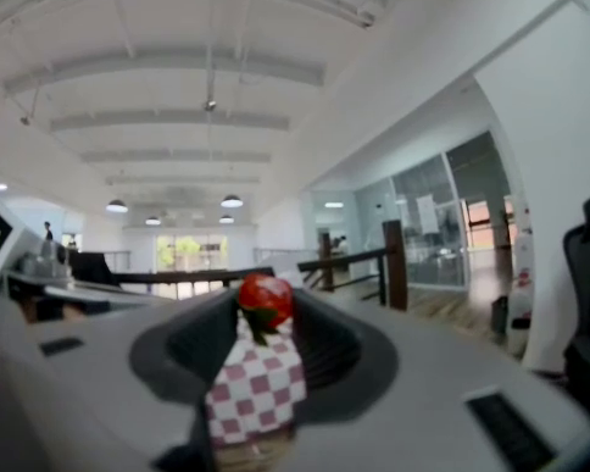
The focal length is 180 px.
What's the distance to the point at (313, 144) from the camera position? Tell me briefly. I'd say 2.90 m.
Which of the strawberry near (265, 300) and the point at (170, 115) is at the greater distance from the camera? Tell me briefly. The point at (170, 115) is further away.
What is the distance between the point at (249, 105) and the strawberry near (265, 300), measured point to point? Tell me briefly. 3.69 m
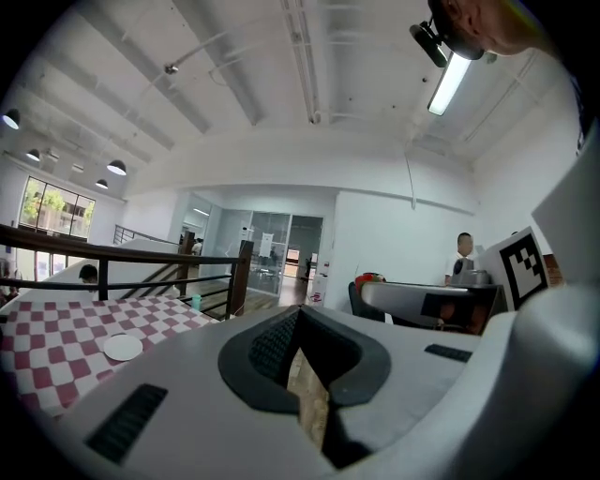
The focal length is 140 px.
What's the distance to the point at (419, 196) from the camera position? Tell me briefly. I'd say 1.57 m.
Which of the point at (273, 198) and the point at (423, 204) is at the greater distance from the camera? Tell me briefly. The point at (273, 198) is further away.
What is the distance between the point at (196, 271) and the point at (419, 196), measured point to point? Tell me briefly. 5.41 m
